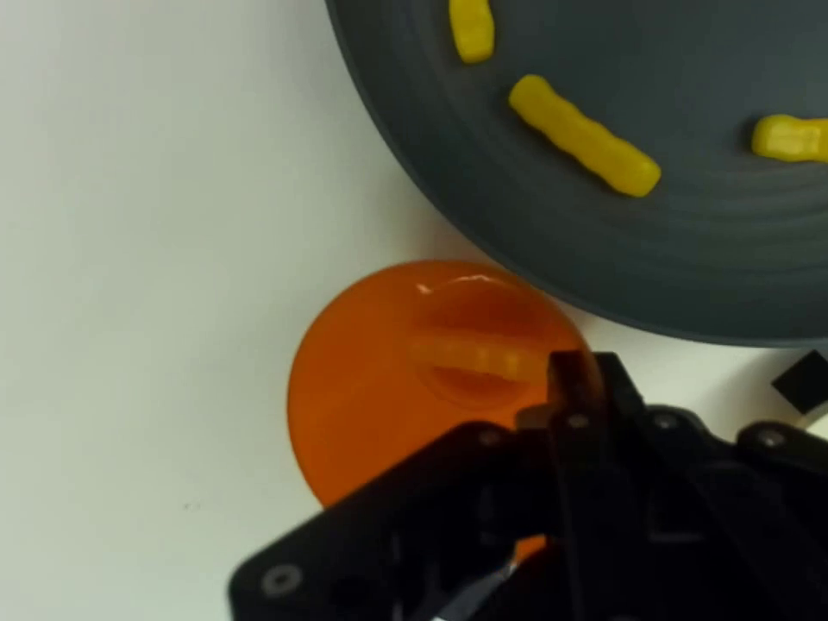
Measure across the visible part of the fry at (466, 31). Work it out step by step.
Physical size ≈ 1.3 cm
Opposite edges: (452, 31), (494, 31)
Size in the image = 494 − 452 = 42 px
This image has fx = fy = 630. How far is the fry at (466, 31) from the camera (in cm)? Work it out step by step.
Distance = focal length × physical size ÷ size in the image = 630 × 1.3 ÷ 42 = 19.5 cm
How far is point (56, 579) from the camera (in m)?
0.294
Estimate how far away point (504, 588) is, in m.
0.089
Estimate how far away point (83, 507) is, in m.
0.282
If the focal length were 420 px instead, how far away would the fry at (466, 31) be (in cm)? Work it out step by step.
Distance = focal length × physical size ÷ size in the image = 420 × 1.3 ÷ 42 = 13.0 cm
